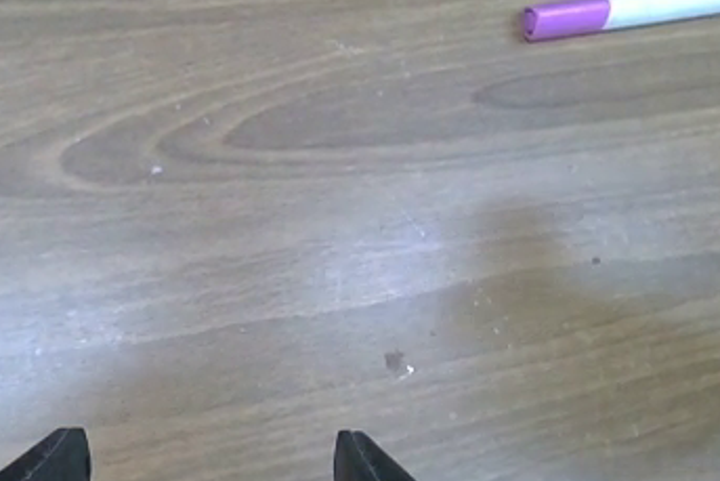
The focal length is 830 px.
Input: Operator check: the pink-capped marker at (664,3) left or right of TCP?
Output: right
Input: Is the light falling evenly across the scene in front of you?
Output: No, there are brighter, hazy patches of glare toward the middle and left, with dimmer areas elsewhere.
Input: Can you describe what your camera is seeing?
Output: I see a wood-grain surface with a few small specks and marks, part of a purple and white marker at the top right, and the two dark tips of my gripper at the bottom edge.
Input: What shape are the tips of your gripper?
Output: They taper to blunt, angled points.
